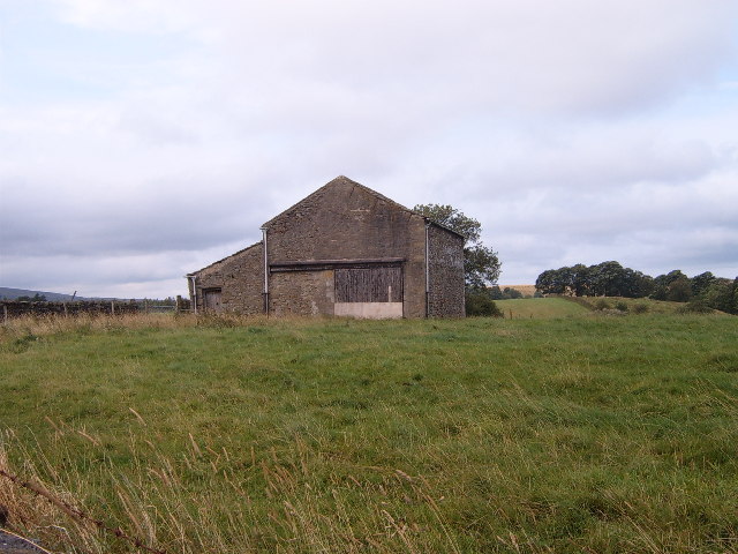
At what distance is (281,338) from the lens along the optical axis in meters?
15.4

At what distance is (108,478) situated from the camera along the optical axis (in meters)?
6.11

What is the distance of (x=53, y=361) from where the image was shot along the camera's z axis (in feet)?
42.7

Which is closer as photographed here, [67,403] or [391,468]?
[391,468]

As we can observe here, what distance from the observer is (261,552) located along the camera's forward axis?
14.3 feet

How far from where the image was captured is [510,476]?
18.2ft

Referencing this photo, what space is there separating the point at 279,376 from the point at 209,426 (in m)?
2.88

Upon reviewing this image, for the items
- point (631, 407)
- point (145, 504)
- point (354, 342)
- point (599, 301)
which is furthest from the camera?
point (599, 301)

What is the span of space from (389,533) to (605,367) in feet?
23.6

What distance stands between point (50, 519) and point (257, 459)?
250 centimetres

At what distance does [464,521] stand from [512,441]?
209 cm

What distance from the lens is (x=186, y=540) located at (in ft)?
13.5

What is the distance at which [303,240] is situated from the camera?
26547 mm

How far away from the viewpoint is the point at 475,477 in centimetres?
554

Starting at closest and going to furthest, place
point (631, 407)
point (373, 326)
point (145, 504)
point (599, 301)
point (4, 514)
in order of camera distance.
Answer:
point (4, 514)
point (145, 504)
point (631, 407)
point (373, 326)
point (599, 301)

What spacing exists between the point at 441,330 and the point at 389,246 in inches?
342

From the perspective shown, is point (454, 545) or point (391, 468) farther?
point (391, 468)

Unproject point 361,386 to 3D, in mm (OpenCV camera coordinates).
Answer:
(-131, 1899, 9898)

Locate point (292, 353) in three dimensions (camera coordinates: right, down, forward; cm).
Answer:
(-172, 172, 1274)

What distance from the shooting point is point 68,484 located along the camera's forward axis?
18.4 feet

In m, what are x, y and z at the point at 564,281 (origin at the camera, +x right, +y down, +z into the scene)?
(24.54, 0.51, 71.31)

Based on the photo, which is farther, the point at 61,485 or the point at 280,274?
the point at 280,274

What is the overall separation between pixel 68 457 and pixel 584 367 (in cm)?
811
